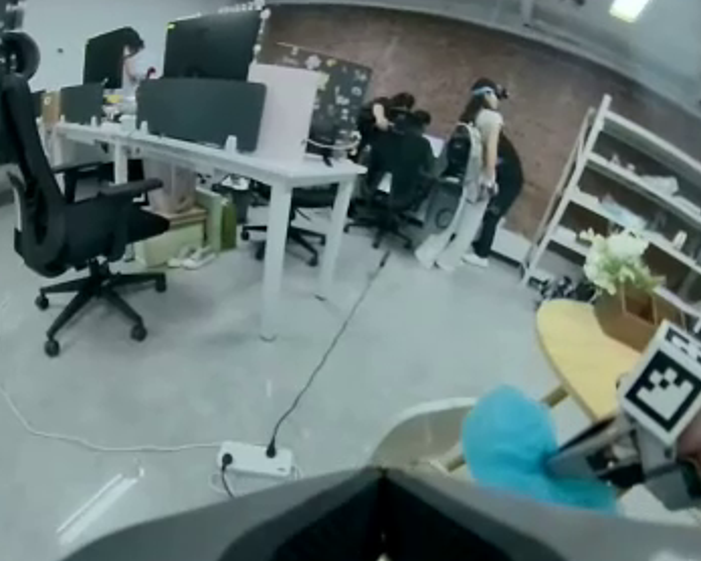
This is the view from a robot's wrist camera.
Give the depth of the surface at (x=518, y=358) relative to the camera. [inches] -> 66.1in.
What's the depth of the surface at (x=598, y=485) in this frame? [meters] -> 0.226m.
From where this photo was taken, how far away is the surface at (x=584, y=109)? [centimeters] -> 263.4cm.
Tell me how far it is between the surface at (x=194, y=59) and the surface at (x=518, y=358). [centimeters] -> 228.7cm.
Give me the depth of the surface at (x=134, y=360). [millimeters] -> 1063mm.
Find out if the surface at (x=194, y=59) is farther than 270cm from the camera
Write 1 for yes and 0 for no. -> 0
